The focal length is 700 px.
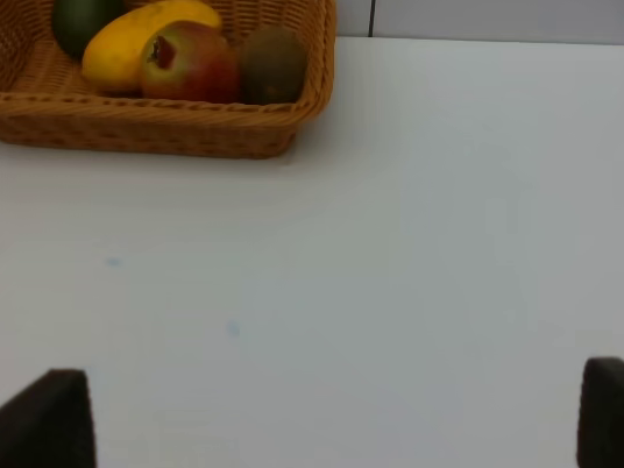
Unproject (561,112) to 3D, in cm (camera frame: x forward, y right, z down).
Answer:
(60.6, 21.5, -10.5)

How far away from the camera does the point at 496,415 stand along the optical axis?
413 millimetres

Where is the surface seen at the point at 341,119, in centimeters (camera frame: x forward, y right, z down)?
(59.4, 2.5, -9.8)

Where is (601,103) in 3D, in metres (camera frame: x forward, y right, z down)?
(0.617, 0.253, -0.115)

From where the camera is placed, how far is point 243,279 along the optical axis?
476 millimetres

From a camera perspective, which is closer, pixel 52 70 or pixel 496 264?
pixel 496 264

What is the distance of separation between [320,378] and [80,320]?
158 millimetres

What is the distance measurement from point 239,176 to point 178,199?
0.166ft

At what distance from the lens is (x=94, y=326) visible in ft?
1.47

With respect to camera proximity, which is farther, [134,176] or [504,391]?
[134,176]

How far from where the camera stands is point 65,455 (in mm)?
117

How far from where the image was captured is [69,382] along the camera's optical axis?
0.12m

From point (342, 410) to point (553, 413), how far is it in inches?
4.84

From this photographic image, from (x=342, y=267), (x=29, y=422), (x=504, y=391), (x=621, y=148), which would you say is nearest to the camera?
(x=29, y=422)

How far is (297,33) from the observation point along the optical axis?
2.084 feet

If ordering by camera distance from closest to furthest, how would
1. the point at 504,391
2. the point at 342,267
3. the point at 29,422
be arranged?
the point at 29,422 < the point at 504,391 < the point at 342,267

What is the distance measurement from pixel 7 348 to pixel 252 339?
149 mm

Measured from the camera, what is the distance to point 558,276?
0.48m

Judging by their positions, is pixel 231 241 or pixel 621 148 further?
pixel 621 148

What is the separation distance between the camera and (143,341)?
1.450ft

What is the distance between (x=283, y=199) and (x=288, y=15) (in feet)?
0.68

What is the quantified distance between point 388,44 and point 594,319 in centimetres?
33.5

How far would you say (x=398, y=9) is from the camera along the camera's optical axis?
655mm
